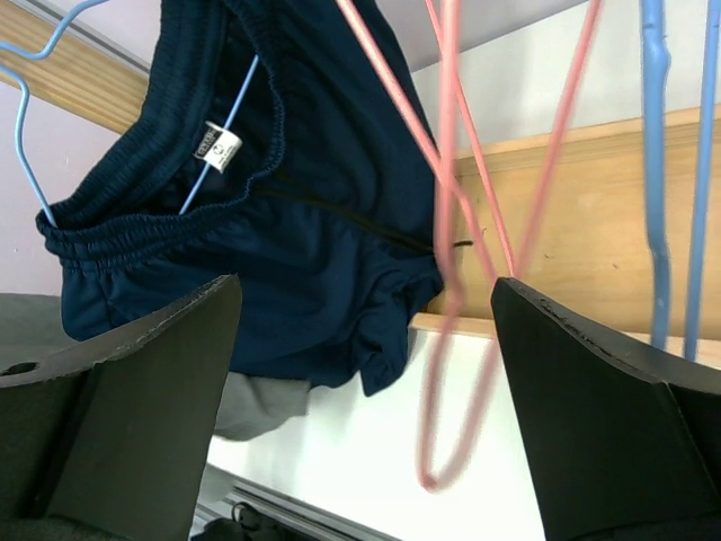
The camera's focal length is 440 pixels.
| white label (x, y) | (220, 147) |
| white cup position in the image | no white cup visible |
